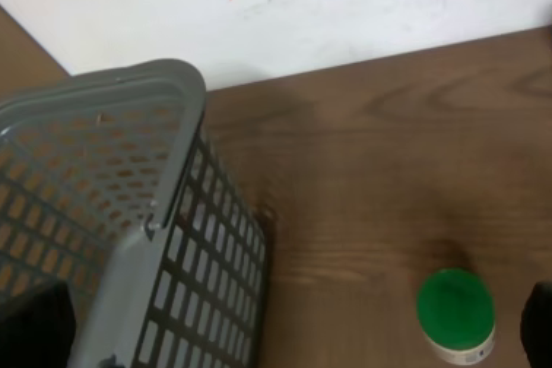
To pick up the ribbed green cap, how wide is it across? Roughly 0.062 m.
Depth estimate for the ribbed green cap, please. Depth: 0.414 m.
